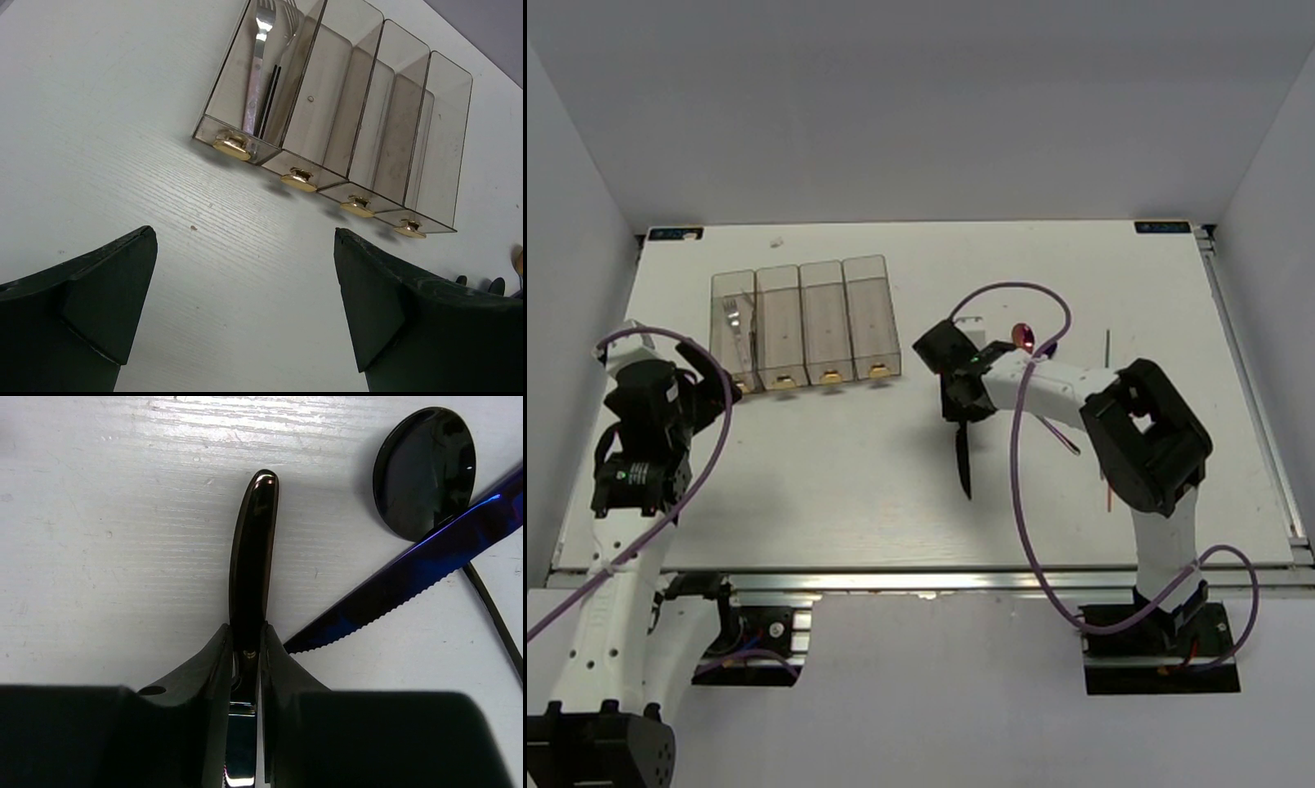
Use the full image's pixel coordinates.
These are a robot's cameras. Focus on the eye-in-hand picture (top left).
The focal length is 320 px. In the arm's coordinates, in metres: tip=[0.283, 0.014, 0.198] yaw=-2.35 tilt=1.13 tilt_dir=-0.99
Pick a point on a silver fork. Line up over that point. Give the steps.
Silver fork: at (260, 57)
Where the gripper would land: (177, 250)
Offset right in the image ≈ 0.079 m
Offset up in the image ≈ 0.222 m
Image right, in the arm's axes = (cos(yaw), sin(yaw)) = (cos(-2.35), sin(-2.35)) = (-0.703, -0.711)
Image up, in the arm's axes = (-sin(yaw), cos(yaw)) = (0.711, -0.703)
Move = offset right × image right + offset up × image up = 0.079 × (-0.703, -0.711) + 0.222 × (0.711, -0.703) = (0.102, -0.212) m
Goal = tip + move = (0.283, 0.014) + (0.102, -0.212) = (0.385, -0.198) m
Distance to move = √(0.102² + (-0.212)²) = 0.235 m
Lined up already (within 0.02 m)? 0.235 ≥ 0.02, so no
